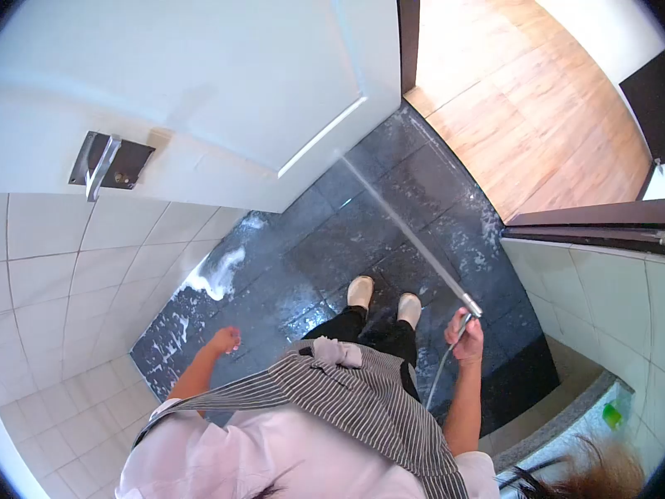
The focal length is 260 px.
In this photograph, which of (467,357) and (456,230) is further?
(456,230)

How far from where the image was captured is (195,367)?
42.8 cm

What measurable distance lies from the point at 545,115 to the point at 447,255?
1.033 metres

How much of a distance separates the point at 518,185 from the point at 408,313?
834mm

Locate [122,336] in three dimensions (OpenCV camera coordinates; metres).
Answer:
(-1.585, 0.656, 1.367)

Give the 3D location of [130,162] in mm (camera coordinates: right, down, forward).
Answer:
(-400, -174, 370)

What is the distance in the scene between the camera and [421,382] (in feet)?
3.835

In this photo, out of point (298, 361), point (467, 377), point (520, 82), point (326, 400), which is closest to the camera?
point (326, 400)

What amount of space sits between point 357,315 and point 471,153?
92.5cm

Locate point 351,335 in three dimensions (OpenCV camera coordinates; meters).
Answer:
(0.082, 0.371, 1.064)

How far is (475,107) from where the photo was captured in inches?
39.22

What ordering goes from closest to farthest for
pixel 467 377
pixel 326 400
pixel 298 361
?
pixel 326 400
pixel 298 361
pixel 467 377

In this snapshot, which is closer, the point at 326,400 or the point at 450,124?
the point at 326,400

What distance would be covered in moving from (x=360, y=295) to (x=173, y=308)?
1366 mm

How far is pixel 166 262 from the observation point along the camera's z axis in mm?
1195

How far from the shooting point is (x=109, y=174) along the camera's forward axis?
1.144 feet

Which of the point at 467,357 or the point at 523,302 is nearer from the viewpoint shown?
the point at 467,357

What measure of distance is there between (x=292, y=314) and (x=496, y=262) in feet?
3.609

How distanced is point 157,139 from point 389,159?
3.202 ft

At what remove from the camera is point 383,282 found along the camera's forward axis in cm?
120.0

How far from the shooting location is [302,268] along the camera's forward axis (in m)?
1.302

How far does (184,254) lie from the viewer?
127.7 cm

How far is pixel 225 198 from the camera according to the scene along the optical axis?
2.625 feet
